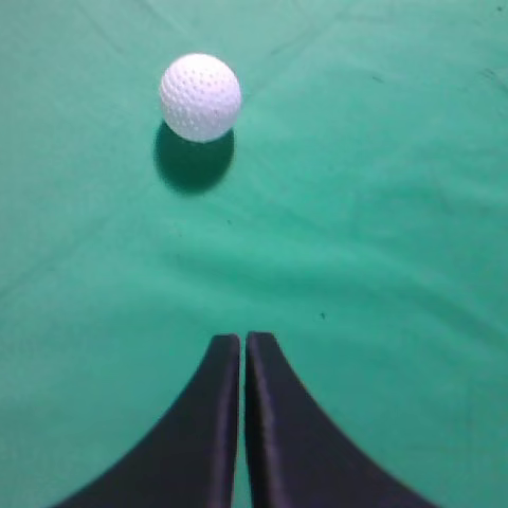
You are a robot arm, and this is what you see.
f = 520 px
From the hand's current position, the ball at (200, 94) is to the left.
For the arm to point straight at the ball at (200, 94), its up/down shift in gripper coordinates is 4.8 centimetres up.
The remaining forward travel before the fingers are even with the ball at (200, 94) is 13.9 centimetres.
